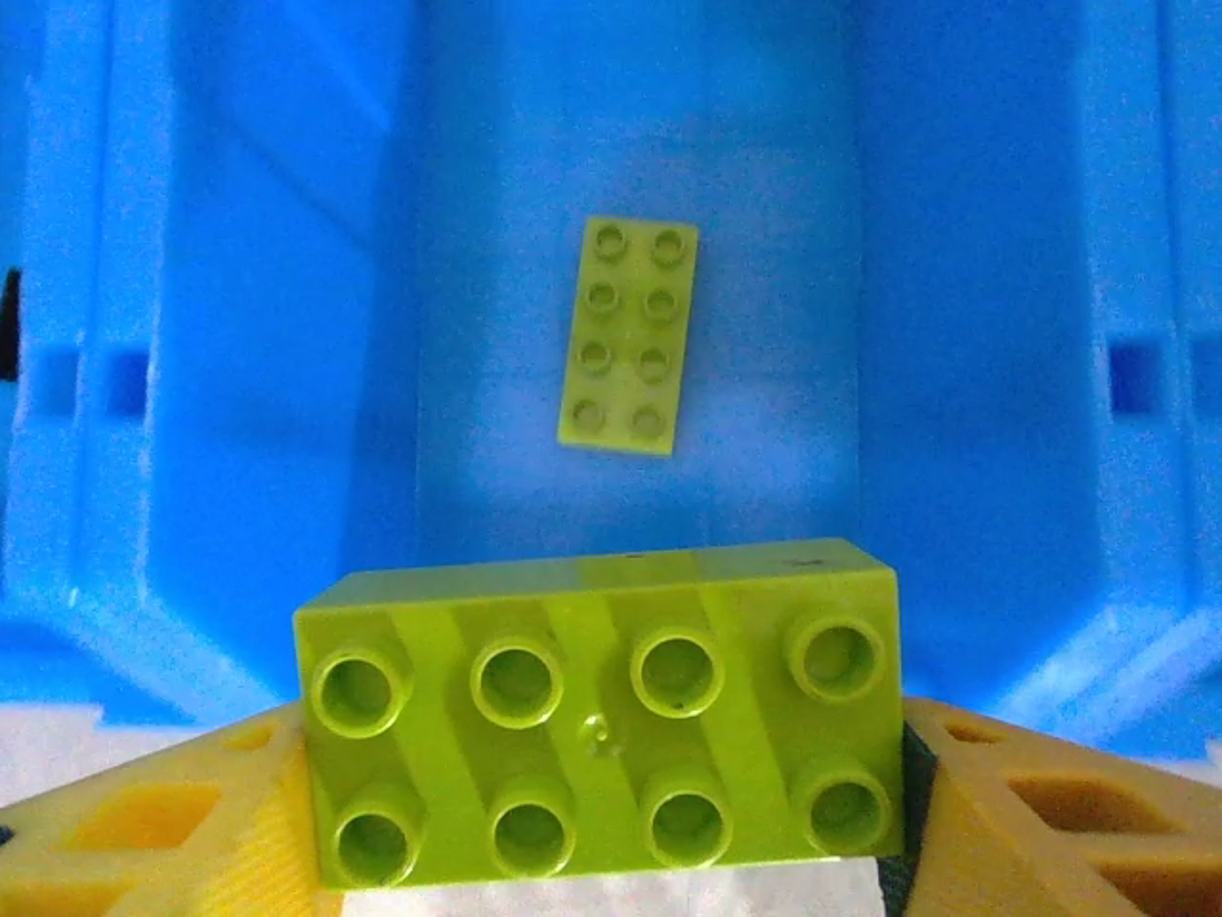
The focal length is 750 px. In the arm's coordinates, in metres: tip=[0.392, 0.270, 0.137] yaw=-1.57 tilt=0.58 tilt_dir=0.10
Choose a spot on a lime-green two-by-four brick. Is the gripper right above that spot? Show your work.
Lime-green two-by-four brick: pixel (604, 736)
Going straight down, the gripper lands at: (614, 744)
Offset right in the picture ≈ 0.000 m
Offset up in the picture ≈ 0.005 m
Picture right, in the arm's axes = (cos(yaw), sin(yaw)) = (cos(-1.57), sin(-1.57)) = (0.001, -1.000)
Picture up, in the arm's axes = (-sin(yaw), cos(yaw)) = (1.000, 0.001)
Move = offset right × picture right + offset up × picture up = 0.000 × (0.001, -1.000) + 0.005 × (1.000, 0.001) = (0.005, 0.000) m
Goal = tip + move = (0.392, 0.270) + (0.005, 0.000) = (0.397, 0.270) m
Length of the move = √(0.005² + 0.000²) = 0.005 m
Lined up (within 0.02 m)? 0.005 < 0.02, so yes
